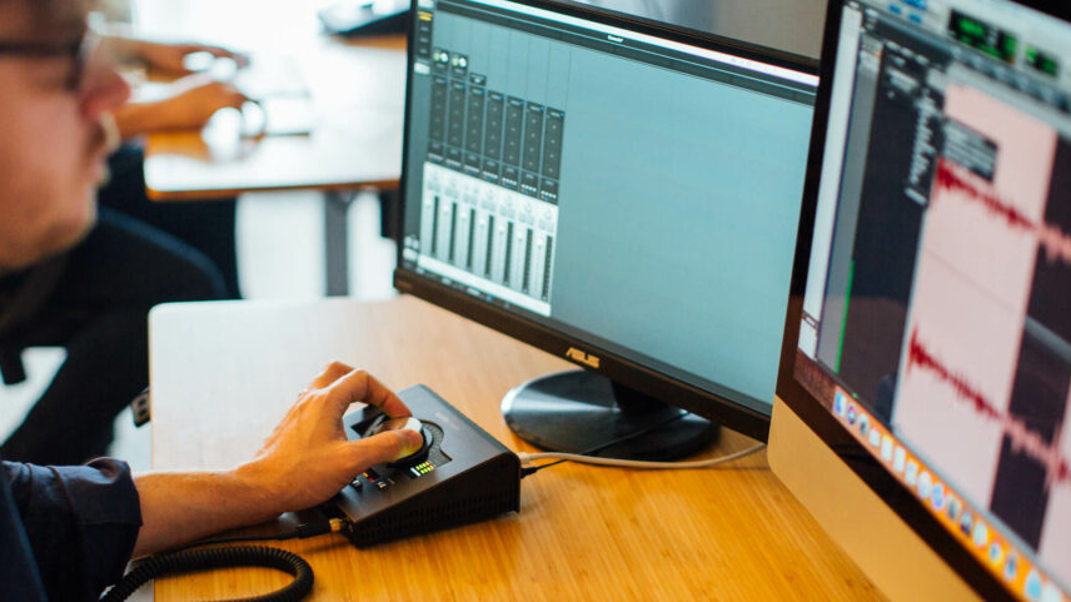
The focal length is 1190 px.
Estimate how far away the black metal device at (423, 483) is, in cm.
106.6
